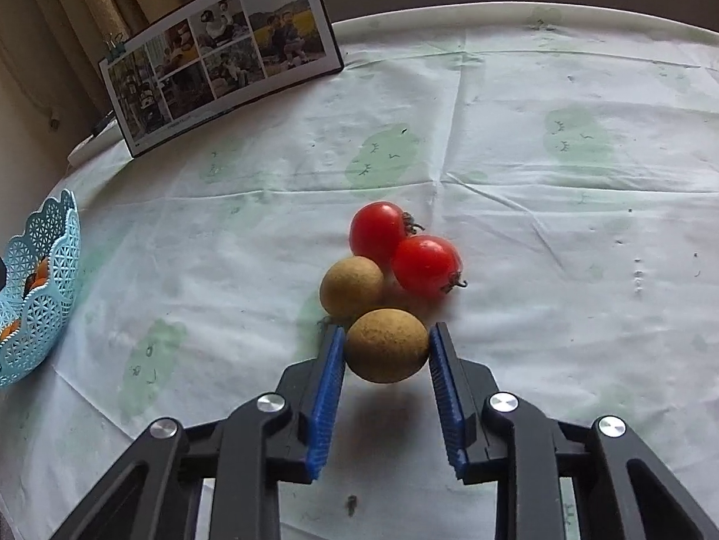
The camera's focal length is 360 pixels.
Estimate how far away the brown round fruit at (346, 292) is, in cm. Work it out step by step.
Physical size: about 2.9 cm
Opposite edges: (322, 307), (381, 271)
Size in the image = sqrt((381 - 322)^2 + (307 - 271)^2) = 69 px
Distance from the camera = focal length * physical size / size in the image = 360 * 2.9 / 69 = 15.1 cm
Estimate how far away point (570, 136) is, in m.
0.200
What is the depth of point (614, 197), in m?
0.162
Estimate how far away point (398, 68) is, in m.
0.315
